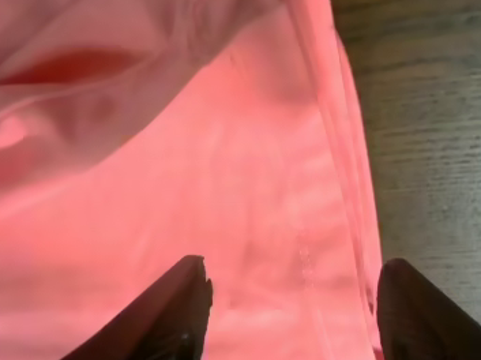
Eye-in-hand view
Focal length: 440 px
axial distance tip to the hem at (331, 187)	5 centimetres
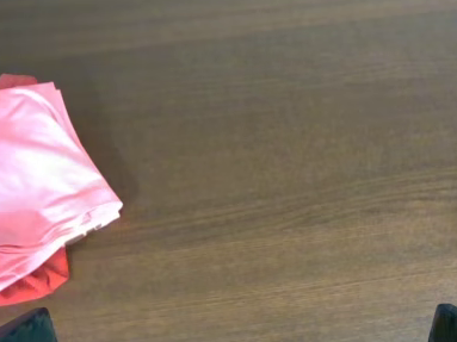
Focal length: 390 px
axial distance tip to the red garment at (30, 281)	20 centimetres
